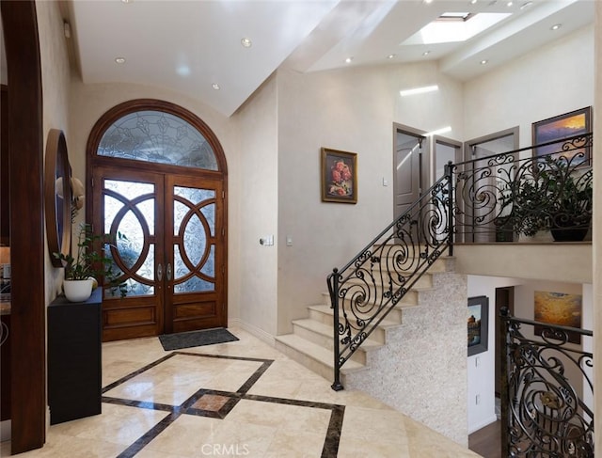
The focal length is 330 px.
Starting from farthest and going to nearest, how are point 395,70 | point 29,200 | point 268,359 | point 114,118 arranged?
point 395,70 > point 114,118 > point 268,359 > point 29,200

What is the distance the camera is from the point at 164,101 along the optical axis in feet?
16.0

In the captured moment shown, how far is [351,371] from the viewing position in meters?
3.11

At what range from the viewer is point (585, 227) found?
10.2 ft

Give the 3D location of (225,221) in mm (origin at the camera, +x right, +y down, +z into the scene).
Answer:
(-1228, -122, 5336)

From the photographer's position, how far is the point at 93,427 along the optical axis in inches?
94.7

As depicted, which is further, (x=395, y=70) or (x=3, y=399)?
(x=395, y=70)

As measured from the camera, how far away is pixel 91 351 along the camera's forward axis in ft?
8.23

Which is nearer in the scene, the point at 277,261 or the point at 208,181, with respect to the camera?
the point at 277,261

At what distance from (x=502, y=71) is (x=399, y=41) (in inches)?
113

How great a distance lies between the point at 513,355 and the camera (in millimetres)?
2408

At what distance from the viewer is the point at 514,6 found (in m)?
4.50

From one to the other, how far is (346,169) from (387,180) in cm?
85

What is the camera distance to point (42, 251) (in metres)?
2.15

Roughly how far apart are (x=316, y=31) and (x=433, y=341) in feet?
12.7

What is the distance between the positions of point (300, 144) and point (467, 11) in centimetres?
278

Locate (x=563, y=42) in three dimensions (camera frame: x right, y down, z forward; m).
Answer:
(4.05, -2.87, 5.07)

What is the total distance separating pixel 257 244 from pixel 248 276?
1.98 ft

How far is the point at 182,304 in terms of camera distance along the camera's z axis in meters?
4.95

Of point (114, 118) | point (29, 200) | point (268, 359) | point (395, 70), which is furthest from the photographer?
point (395, 70)

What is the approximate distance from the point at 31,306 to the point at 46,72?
1.71 metres

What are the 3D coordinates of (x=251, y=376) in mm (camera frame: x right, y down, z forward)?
(-500, 1496, 3334)

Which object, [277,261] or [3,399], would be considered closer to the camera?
[3,399]
